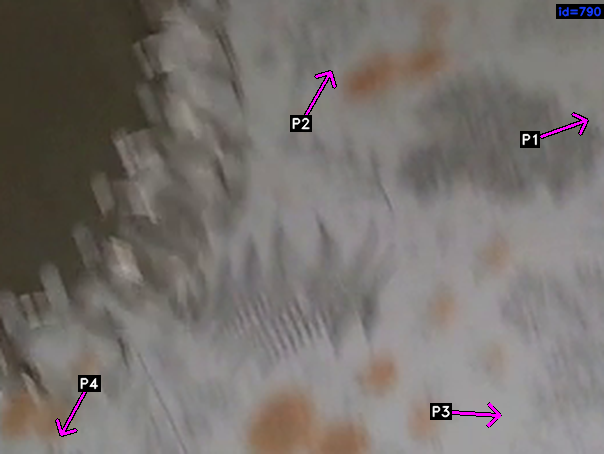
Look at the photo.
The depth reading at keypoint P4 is 53.5cm.
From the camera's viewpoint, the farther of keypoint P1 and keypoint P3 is keypoint P1.
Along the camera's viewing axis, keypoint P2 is 60.1cm out.
